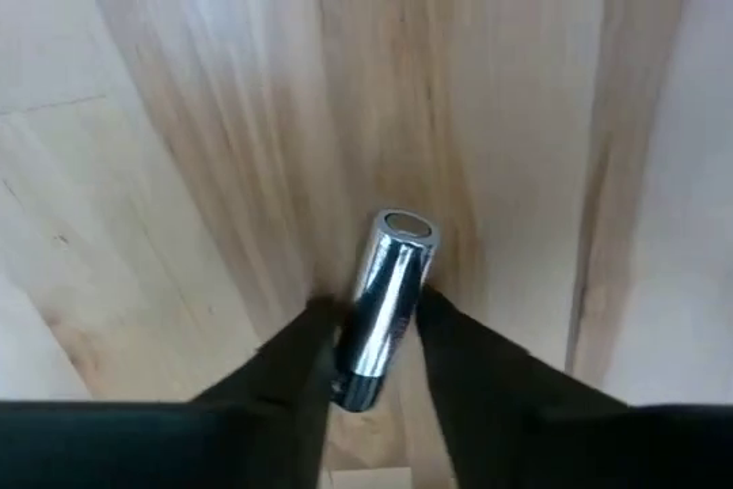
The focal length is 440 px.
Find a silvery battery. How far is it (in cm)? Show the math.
Pixel: (384, 302)
Endpoints: (353, 302), (408, 321)
Apparent size = sqrt((408 - 353)**2 + (321 - 302)**2) = 58 px
True size ~ 1.1 cm
Depth = focal length * true size / apparent size = 440 * 1.1 / 58 = 8.3 cm
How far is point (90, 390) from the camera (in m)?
0.112
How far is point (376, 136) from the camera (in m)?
0.067
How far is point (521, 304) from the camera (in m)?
0.083
